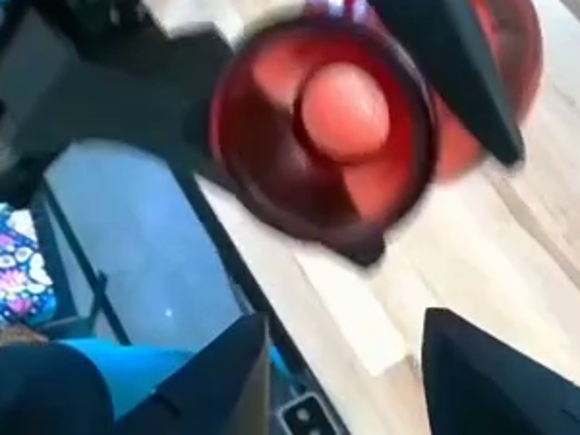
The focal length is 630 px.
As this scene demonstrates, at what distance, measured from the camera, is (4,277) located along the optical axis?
7.215ft

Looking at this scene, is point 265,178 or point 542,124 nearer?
point 265,178

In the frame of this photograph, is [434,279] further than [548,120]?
Yes

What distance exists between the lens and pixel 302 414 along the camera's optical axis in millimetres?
483

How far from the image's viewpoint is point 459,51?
0.363 feet

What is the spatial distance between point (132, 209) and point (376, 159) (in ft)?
6.805

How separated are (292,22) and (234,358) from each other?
6.2 centimetres

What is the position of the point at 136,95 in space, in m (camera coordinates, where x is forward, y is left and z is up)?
(0.129, 0.031, 0.025)

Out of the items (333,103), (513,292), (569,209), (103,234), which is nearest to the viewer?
(333,103)

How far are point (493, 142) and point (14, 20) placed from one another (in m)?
0.098

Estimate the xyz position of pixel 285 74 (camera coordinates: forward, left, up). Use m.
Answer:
(0.119, 0.001, 0.027)

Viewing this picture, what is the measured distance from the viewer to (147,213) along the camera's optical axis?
6.760 feet

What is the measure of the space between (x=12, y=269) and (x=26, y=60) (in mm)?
2313

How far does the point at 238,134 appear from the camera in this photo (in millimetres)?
126

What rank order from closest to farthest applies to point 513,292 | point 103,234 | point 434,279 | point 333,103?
point 333,103 → point 513,292 → point 434,279 → point 103,234

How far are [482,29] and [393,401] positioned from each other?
15.53 inches

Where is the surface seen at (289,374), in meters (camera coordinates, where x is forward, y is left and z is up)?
(0.526, 0.001, -0.132)

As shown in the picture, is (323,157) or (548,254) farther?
(548,254)

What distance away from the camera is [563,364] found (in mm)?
378

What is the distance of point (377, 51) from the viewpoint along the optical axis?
11.1 centimetres

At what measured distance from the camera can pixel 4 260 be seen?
88.09 inches

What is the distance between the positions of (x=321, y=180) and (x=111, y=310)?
229.2 centimetres

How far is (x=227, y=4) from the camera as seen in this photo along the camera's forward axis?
0.526 m
